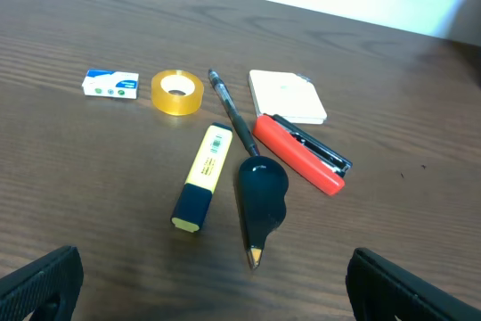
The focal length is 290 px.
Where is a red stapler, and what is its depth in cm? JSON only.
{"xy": [312, 159], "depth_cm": 27.0}
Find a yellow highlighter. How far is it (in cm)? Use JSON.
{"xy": [191, 209], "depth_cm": 22.0}
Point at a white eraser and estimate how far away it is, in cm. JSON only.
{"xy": [106, 84], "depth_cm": 29.3}
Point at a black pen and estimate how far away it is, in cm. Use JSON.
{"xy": [240, 128], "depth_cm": 29.6}
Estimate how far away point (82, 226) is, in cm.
21.3
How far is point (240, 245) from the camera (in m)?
0.226
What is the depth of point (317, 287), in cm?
21.6
